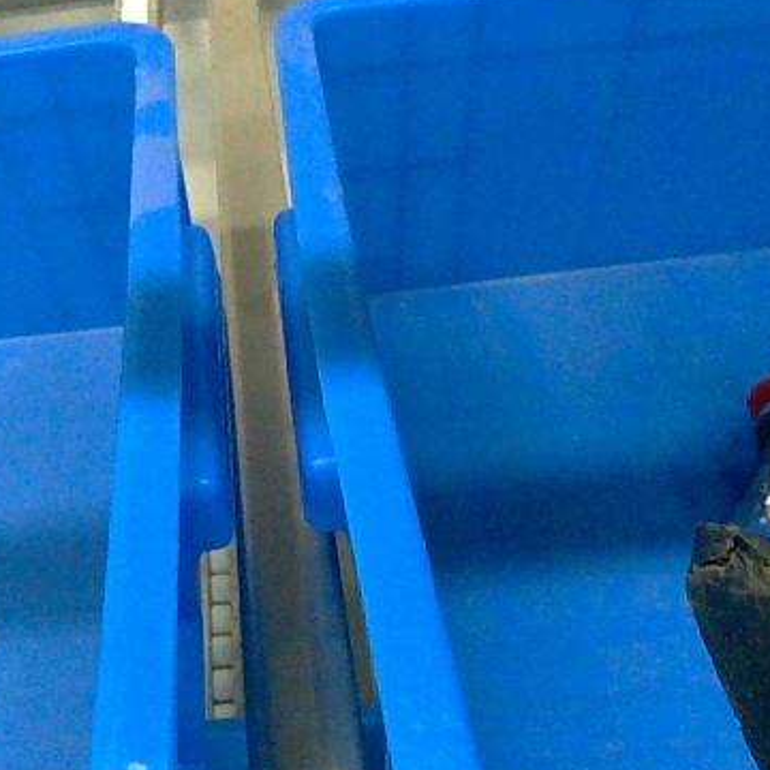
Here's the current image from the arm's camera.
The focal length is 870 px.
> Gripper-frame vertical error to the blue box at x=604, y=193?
61 mm down
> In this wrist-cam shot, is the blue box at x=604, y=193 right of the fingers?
yep
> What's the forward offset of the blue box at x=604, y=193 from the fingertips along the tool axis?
around 314 mm
